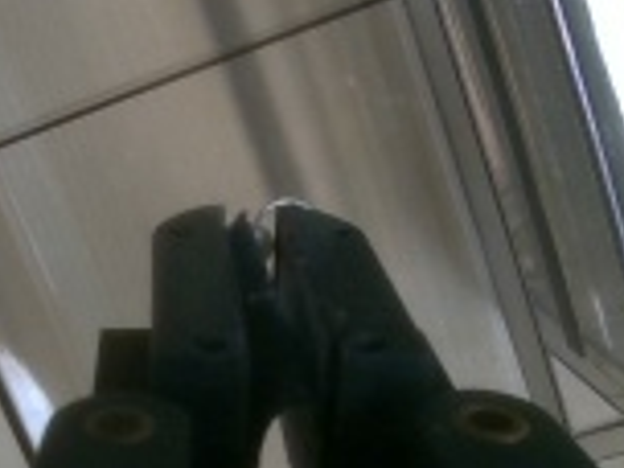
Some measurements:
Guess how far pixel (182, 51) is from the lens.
Approx. 19.0 cm.

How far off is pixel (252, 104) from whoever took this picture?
Approx. 19.6 cm.

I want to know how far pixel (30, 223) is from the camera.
Approx. 19.5 cm.

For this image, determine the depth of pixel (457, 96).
Approx. 20.2 cm.

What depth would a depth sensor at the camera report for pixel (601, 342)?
Approx. 22.4 cm.

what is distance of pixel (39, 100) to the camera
Approx. 18.8 cm.

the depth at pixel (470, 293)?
Approx. 21.6 cm.

